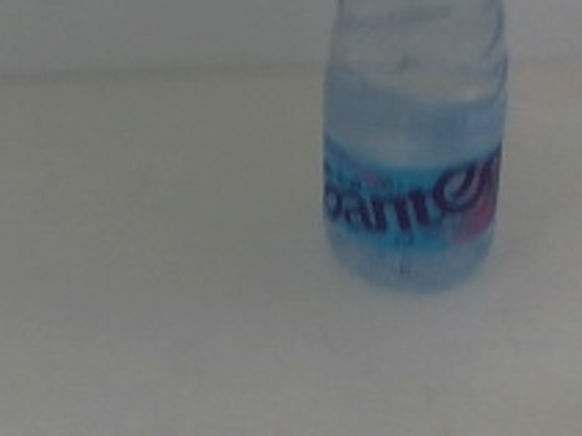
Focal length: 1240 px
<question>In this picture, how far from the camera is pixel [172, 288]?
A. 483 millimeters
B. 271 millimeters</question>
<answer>A</answer>
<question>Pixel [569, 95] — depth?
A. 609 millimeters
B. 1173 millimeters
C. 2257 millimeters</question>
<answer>A</answer>
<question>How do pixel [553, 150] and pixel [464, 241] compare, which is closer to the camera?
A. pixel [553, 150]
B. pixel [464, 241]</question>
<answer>B</answer>
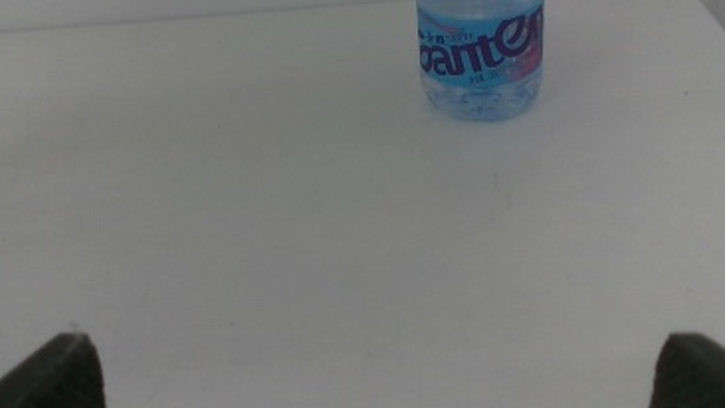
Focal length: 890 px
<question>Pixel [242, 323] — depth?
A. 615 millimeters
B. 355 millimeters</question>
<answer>B</answer>
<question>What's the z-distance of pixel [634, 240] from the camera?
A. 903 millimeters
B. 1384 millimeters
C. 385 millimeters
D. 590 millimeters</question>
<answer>C</answer>
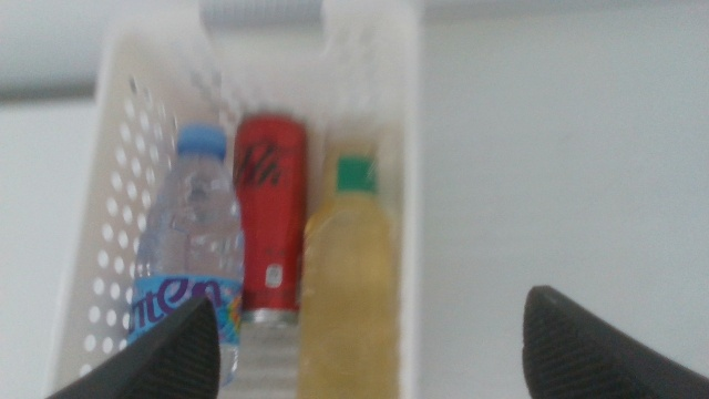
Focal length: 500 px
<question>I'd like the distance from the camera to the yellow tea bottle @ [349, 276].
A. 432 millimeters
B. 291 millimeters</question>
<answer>B</answer>
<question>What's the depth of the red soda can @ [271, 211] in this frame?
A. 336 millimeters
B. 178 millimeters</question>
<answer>A</answer>
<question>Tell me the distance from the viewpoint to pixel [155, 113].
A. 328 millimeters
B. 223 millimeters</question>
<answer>A</answer>
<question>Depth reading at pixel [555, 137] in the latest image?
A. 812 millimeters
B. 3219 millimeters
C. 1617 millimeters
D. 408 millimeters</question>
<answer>D</answer>
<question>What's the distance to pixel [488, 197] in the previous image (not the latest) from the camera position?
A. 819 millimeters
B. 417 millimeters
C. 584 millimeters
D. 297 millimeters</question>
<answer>B</answer>
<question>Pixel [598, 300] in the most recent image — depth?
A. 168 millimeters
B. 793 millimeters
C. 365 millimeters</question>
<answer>C</answer>
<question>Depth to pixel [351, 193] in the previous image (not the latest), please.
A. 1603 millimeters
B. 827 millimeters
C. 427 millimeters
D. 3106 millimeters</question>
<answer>C</answer>
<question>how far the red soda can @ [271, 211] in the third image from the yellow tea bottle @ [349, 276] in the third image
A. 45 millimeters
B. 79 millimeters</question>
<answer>B</answer>
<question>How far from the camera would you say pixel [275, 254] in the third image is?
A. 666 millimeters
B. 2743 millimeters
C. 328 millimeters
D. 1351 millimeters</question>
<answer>C</answer>
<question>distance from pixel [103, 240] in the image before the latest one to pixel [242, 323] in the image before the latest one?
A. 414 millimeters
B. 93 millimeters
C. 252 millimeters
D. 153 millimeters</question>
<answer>B</answer>
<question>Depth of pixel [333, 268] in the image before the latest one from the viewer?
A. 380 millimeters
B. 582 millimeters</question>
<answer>A</answer>
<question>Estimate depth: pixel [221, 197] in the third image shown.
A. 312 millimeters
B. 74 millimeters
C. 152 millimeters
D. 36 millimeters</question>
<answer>A</answer>
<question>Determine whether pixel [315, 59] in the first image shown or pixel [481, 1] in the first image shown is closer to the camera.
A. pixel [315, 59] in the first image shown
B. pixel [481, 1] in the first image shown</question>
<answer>B</answer>
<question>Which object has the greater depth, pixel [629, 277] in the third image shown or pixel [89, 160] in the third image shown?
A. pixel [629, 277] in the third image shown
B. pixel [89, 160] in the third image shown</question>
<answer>A</answer>
